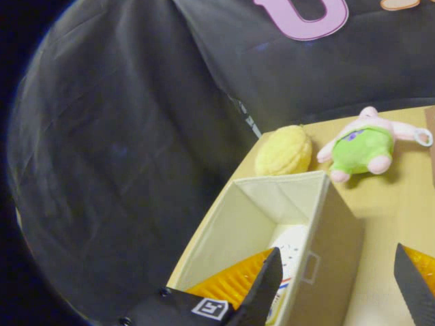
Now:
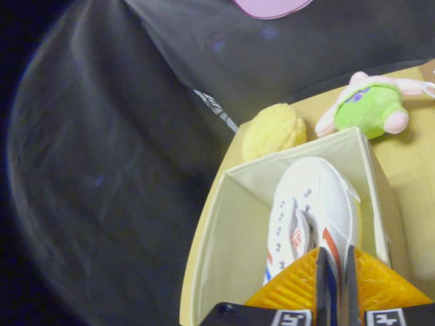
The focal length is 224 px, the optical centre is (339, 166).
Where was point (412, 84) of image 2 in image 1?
[406, 129]
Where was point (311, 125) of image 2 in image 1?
[316, 150]
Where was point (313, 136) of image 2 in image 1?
[314, 160]
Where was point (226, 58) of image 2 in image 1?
[259, 72]
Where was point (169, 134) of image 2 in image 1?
[197, 131]
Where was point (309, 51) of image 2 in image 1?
[334, 76]
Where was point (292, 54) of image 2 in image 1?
[318, 77]
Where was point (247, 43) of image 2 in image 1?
[279, 61]
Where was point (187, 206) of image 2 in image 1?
[201, 197]
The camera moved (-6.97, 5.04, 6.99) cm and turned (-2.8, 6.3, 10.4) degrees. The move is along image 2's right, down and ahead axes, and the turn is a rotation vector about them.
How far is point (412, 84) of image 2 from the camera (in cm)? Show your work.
In image 1: (406, 129)
Lens distortion: too large to triangulate
Depth by eye ≈ 39.7 cm
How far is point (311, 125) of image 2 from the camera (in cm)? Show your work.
In image 1: (316, 150)
Lens distortion: too large to triangulate
Depth by eye ≈ 56.1 cm
